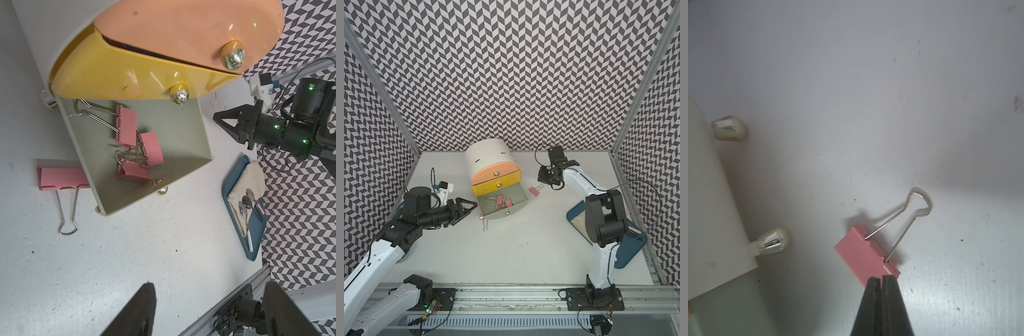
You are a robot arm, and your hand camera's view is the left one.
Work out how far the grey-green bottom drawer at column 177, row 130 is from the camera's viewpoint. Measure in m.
About 0.35 meters
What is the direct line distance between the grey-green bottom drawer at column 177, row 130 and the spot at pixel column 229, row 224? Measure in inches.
About 14 inches
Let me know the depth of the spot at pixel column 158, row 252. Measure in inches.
About 14 inches
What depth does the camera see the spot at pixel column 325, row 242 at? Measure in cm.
About 59 centimeters
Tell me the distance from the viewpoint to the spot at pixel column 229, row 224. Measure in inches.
About 22 inches
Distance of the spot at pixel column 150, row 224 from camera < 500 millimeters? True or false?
True
